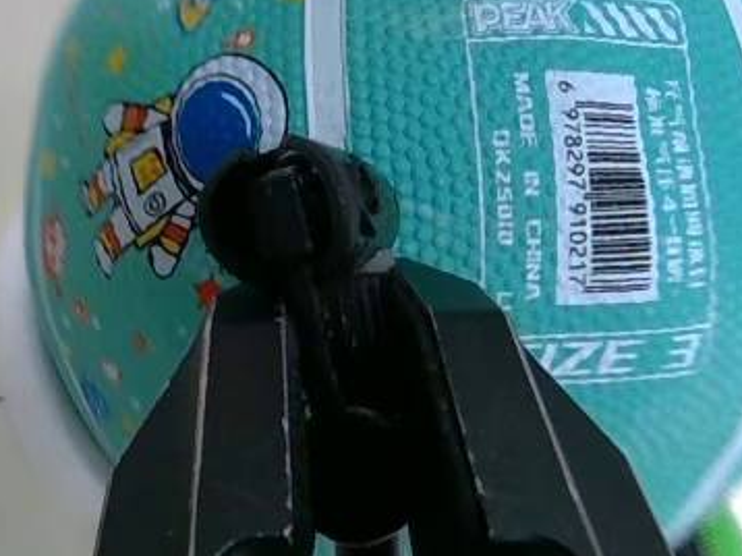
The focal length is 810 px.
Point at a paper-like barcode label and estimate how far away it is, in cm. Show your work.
Location: (602, 183)
Edges: (597, 73), (608, 301)
Apparent size = √((608 − 597)² + (301 − 73)²) = 228 px
Physical size ≈ 3.1 cm
Distance = focal length × physical size ÷ apparent size = 810 × 3.1 ÷ 228 = 11.0 cm
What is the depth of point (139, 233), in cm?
12.6
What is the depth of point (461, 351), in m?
0.073
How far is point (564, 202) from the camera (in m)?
0.107
